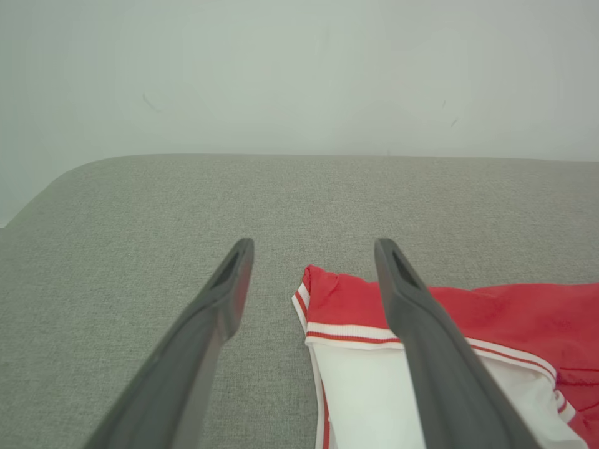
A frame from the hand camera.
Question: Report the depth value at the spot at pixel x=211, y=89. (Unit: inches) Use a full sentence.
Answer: The distance from the camera to the spot at pixel x=211, y=89 is 21.1 inches.

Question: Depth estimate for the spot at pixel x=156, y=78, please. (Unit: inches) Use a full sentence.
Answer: The estimated depth of the spot at pixel x=156, y=78 from the camera is 20.5 inches.

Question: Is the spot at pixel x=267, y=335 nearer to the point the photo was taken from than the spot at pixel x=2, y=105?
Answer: yep

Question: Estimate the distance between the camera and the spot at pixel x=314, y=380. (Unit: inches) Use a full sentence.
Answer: The spot at pixel x=314, y=380 appears at a camera distance of 8.0 inches.

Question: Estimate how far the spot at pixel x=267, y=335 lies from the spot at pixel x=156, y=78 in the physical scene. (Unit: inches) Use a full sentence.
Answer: The spot at pixel x=156, y=78 and the spot at pixel x=267, y=335 sit about 19.7 inches from each other.

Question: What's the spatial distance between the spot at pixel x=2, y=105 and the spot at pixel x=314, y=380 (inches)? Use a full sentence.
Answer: In the real scene, the spot at pixel x=2, y=105 and the spot at pixel x=314, y=380 are separated by 28.7 inches, point to point.

